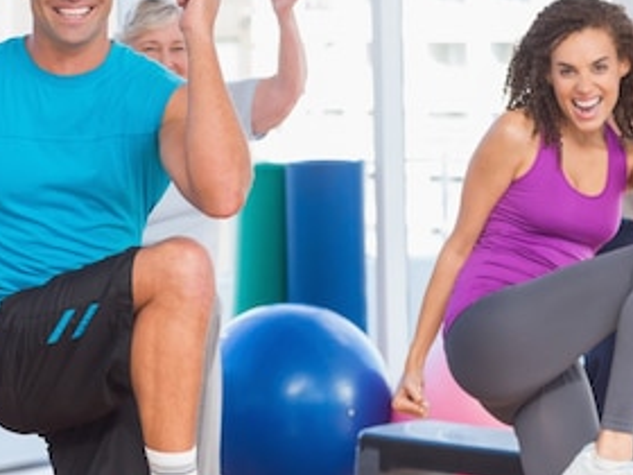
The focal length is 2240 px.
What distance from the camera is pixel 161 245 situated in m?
3.69

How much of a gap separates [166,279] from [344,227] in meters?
4.25

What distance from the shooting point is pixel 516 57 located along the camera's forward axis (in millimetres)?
4637

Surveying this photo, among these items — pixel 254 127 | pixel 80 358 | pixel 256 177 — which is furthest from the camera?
pixel 256 177

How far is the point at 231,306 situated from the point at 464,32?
1344mm

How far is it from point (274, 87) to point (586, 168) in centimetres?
120

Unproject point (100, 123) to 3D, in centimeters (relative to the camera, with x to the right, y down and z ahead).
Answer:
(-37, -19, 381)

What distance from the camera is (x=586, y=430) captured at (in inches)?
172

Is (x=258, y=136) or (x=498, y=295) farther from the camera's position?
(x=258, y=136)

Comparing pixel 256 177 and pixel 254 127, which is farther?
pixel 256 177

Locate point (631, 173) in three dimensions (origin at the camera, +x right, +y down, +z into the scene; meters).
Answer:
(0.65, -0.13, 4.67)

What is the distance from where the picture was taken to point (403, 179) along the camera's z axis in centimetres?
841

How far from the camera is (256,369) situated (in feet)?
23.8

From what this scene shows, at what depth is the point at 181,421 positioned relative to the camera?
3.67m

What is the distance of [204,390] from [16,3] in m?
3.40

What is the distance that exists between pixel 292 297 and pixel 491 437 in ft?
5.50

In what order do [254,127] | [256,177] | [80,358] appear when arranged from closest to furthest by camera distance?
[80,358] < [254,127] < [256,177]

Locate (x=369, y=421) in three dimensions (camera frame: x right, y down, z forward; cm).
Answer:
(17, 60, 730)

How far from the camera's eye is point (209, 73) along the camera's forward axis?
3671 mm

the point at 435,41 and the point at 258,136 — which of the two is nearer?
the point at 258,136

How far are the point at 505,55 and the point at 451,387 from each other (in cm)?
161

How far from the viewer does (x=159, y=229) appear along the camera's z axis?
5179 millimetres

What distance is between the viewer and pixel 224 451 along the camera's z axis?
734cm
